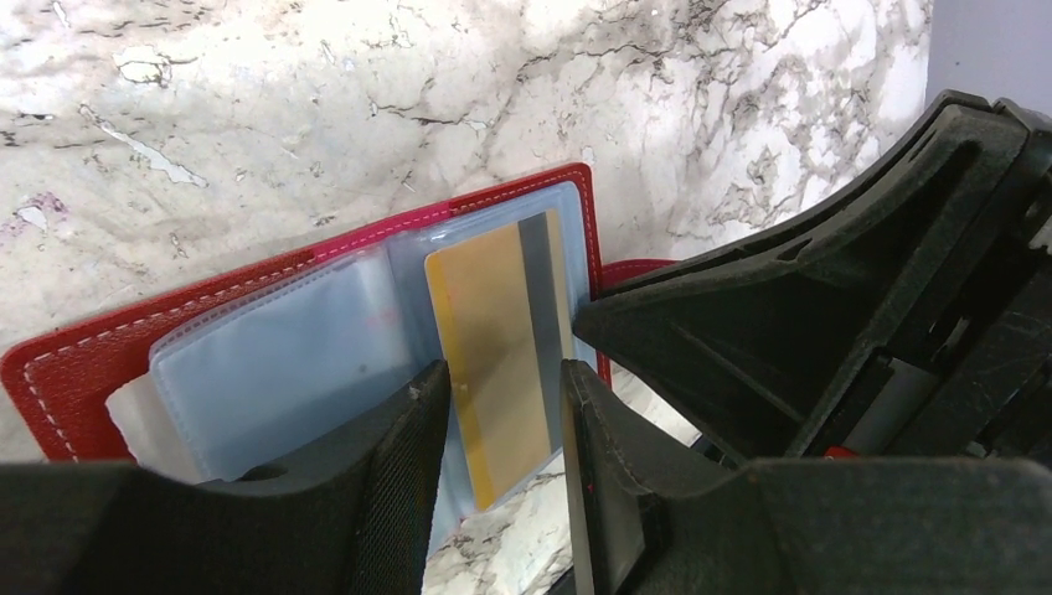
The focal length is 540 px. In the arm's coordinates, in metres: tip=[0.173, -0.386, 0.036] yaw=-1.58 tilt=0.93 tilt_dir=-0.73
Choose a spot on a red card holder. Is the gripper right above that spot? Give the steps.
Red card holder: pixel (63, 371)
Going straight down, the gripper lands at: (477, 360)
Offset right in the picture ≈ -0.090 m
Offset up in the picture ≈ 0.016 m, after correcting for the viewing angle (in raw pixels, the point is below the landing spot)
Picture right, in the arm's axes = (cos(yaw), sin(yaw)) = (cos(-1.58), sin(-1.58)) = (-0.009, -1.000)
Picture up, in the arm's axes = (-sin(yaw), cos(yaw)) = (1.000, -0.009)
Move = offset right * picture right + offset up * picture up = -0.090 * (-0.009, -1.000) + 0.016 * (1.000, -0.009) = (0.017, 0.090) m
Target = tip + move = (0.173, -0.386) + (0.017, 0.090) = (0.190, -0.296) m
Length of the move = sqrt(0.017^2 + 0.090^2) = 0.092 m
Lined up (within 0.02 m)? 0.092 >= 0.02, so no
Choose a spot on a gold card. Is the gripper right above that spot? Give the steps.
Gold card: pixel (498, 273)
Going straight down, the gripper lands at: (477, 360)
Offset right in the picture ≈ 0.009 m
Offset up in the picture ≈ 0.025 m
Picture right, in the arm's axes = (cos(yaw), sin(yaw)) = (cos(-1.58), sin(-1.58)) = (-0.009, -1.000)
Picture up, in the arm's axes = (-sin(yaw), cos(yaw)) = (1.000, -0.009)
Move = offset right * picture right + offset up * picture up = 0.009 * (-0.009, -1.000) + 0.025 * (1.000, -0.009) = (0.025, -0.009) m
Target = tip + move = (0.173, -0.386) + (0.025, -0.009) = (0.198, -0.395) m
Length of the move = sqrt(0.025^2 + (-0.009)^2) = 0.027 m
Lined up (within 0.02 m)? 0.027 >= 0.02, so no
